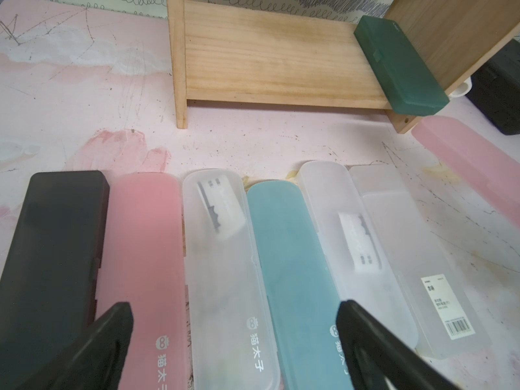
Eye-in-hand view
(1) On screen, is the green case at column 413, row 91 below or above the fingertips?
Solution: above
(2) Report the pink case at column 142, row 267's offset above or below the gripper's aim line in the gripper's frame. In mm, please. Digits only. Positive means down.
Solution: +69
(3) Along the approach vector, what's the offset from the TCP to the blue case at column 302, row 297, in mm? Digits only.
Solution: 91
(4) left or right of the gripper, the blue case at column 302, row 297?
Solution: right
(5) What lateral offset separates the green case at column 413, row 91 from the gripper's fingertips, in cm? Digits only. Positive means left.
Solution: -24.7
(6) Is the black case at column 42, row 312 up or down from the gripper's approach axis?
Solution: down
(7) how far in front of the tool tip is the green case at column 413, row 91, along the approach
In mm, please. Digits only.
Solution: 264
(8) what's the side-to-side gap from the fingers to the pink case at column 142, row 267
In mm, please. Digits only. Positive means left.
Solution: +89
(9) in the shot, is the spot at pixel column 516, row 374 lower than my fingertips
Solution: yes
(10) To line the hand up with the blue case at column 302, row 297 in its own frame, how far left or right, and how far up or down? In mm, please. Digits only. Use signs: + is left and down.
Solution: [-70, +105]
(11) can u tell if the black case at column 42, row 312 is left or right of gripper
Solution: left
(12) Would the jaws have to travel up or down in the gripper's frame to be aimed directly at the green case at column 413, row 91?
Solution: up
